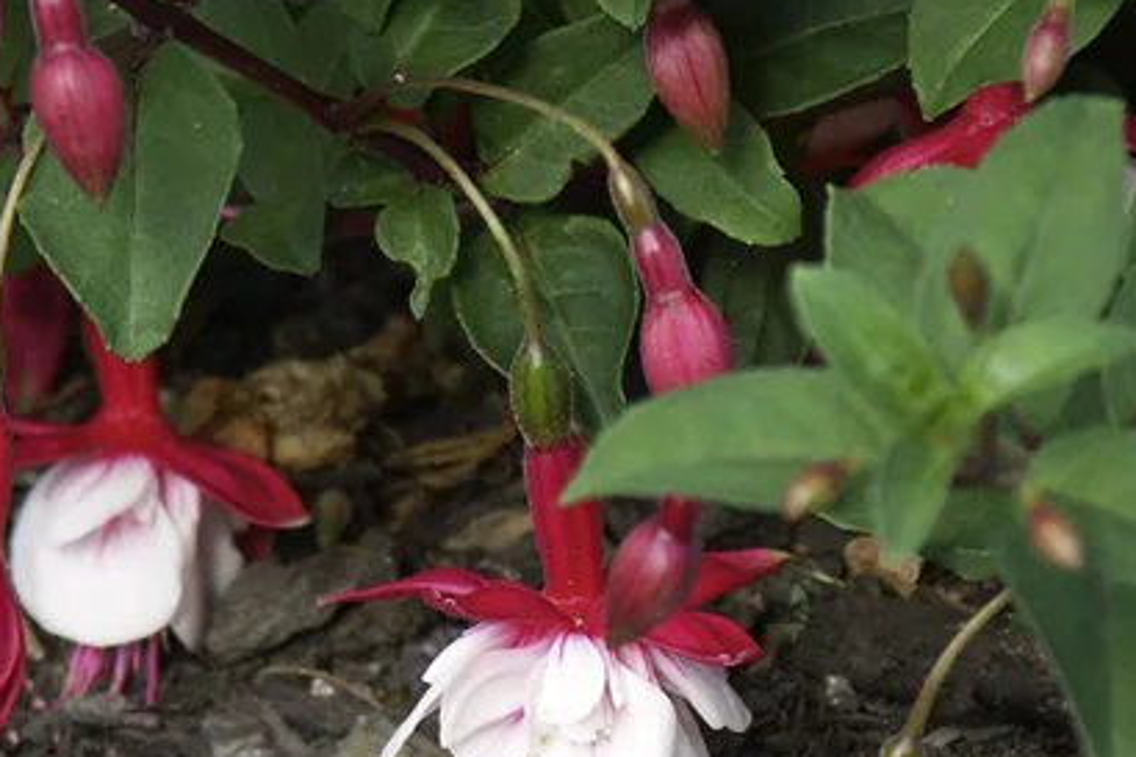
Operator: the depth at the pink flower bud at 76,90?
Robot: 50 cm.
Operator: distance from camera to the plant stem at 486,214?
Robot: 55 cm.
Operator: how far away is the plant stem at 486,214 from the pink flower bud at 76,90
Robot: 7 cm.
